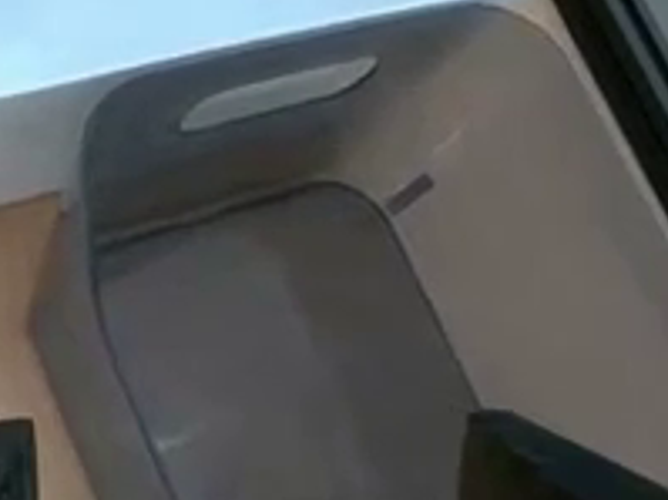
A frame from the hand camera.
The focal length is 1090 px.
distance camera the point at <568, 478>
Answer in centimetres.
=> 9.2 centimetres.
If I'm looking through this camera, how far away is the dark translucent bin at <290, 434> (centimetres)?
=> 30.4 centimetres.
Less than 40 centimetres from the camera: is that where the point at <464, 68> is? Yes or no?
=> Yes.
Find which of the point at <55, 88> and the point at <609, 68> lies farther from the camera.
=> The point at <609, 68>.
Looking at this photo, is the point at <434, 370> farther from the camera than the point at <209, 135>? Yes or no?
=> Yes.
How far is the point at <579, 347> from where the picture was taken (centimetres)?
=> 31.0 centimetres.
